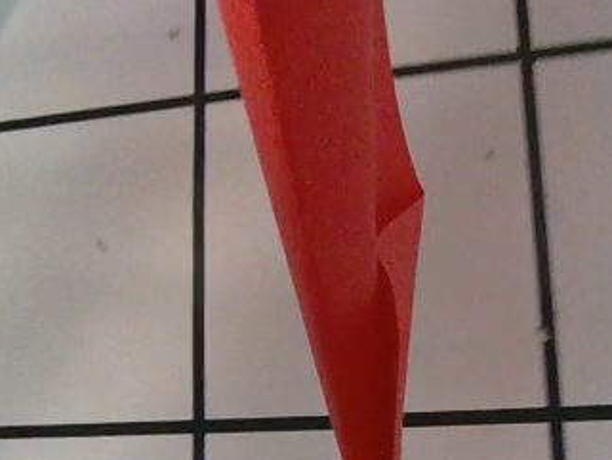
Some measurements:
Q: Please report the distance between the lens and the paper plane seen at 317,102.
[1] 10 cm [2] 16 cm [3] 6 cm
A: [3] 6 cm
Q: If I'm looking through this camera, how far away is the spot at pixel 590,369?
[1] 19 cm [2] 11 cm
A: [1] 19 cm
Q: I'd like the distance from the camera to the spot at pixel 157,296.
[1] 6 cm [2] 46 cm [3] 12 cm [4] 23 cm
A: [4] 23 cm
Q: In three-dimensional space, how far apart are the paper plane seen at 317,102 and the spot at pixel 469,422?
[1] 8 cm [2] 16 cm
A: [2] 16 cm
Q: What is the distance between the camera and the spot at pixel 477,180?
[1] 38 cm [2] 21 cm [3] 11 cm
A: [2] 21 cm
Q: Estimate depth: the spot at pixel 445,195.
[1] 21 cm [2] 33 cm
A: [1] 21 cm
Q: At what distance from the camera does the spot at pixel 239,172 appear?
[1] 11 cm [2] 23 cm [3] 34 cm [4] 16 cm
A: [2] 23 cm
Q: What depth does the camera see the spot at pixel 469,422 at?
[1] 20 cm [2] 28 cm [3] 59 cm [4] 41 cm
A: [1] 20 cm
